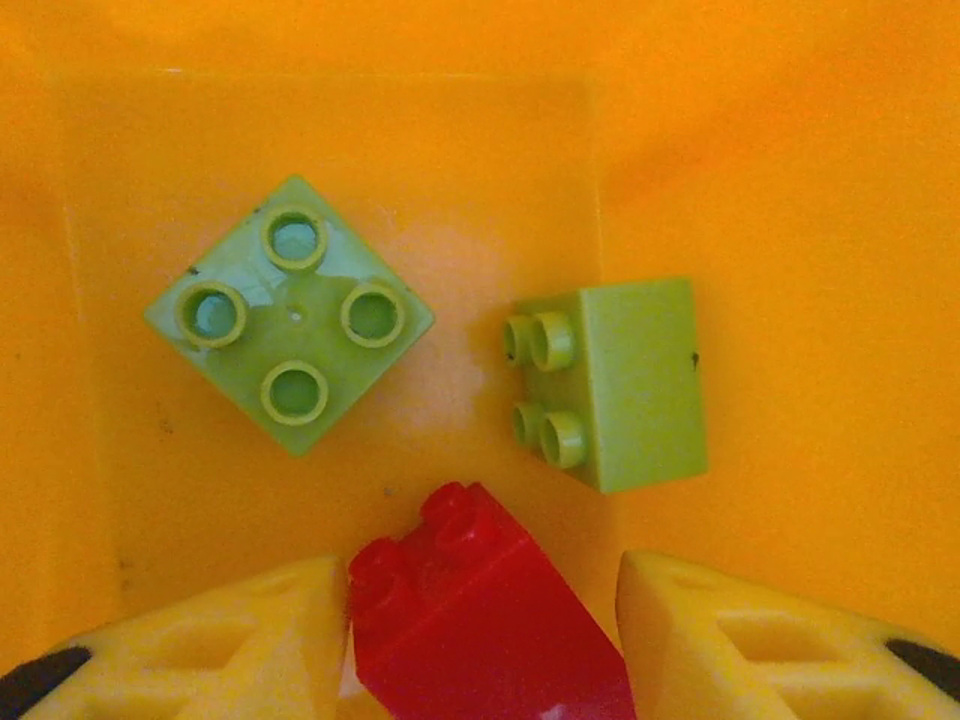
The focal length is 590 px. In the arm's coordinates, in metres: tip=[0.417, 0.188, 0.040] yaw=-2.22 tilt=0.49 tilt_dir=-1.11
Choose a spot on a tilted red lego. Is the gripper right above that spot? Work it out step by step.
Tilted red lego: pixel (480, 615)
Going straight down, the gripper lands at: (482, 584)
Gap right in the image: about -0.002 m
Gap up in the image: about -0.003 m
Image right, in the arm's axes = (cos(yaw), sin(yaw)) = (cos(-2.22), sin(-2.22)) = (-0.605, -0.797)
Image up, in the arm's axes = (-sin(yaw), cos(yaw)) = (0.797, -0.605)
Move = gap right * image right + gap up * image up = -0.002 * (-0.605, -0.797) + (-0.003) * (0.797, -0.605) = (-0.001, 0.003) m
New position = tip + move = (0.417, 0.188) + (-0.001, 0.003) = (0.416, 0.191) m
Distance to move = sqrt((-0.001)^2 + 0.003^2) = 0.003 m
Lined up (within 0.02 m)? 0.003 < 0.02, so yes
